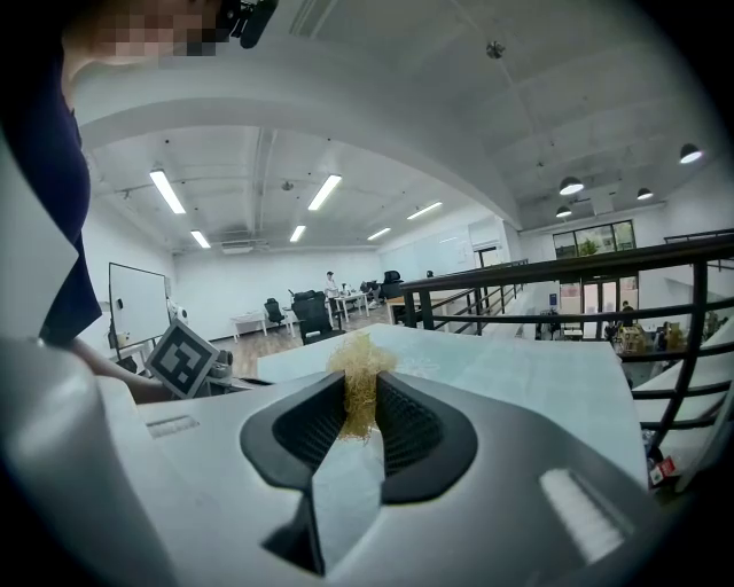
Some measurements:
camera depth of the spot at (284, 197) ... 154.7 inches
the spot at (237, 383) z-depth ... 6.0 inches
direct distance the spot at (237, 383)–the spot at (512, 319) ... 40.0 inches
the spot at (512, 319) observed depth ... 27.1 inches
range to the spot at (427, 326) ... 42.6 inches
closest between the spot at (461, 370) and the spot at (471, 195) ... the spot at (461, 370)
